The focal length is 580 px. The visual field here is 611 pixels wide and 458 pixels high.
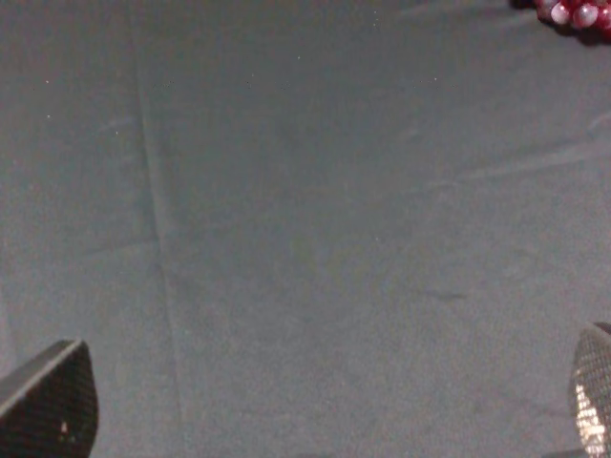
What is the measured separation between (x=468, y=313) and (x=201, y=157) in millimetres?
214

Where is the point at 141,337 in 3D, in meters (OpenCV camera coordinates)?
(-0.099, 0.067, 0.354)

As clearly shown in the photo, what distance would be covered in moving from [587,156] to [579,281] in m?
0.105

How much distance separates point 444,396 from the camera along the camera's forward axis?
1.110 feet

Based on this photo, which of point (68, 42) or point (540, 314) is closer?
point (540, 314)

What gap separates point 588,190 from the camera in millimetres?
414

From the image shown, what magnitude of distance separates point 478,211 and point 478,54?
0.154 meters

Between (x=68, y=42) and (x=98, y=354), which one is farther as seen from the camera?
(x=68, y=42)

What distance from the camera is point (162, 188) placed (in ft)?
1.343

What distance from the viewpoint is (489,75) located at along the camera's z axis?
1.542 feet

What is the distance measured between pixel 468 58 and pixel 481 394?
276mm

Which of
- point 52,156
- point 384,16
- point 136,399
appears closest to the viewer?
point 136,399

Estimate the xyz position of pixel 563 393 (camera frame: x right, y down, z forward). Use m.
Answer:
(0.150, 0.097, 0.340)

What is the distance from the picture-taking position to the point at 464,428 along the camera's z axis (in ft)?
1.080

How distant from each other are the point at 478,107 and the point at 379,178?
10.6cm

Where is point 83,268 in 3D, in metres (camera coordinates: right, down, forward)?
(-0.142, 0.027, 0.376)

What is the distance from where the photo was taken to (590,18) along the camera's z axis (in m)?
0.467

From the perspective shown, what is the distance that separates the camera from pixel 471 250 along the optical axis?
1.273 ft

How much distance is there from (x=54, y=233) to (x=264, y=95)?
0.185 meters

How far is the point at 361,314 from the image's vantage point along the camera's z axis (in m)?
0.363

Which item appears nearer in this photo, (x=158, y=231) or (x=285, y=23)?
(x=158, y=231)

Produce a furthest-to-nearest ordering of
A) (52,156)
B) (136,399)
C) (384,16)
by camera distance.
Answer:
1. (384,16)
2. (52,156)
3. (136,399)

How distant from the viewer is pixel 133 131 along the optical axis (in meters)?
0.436
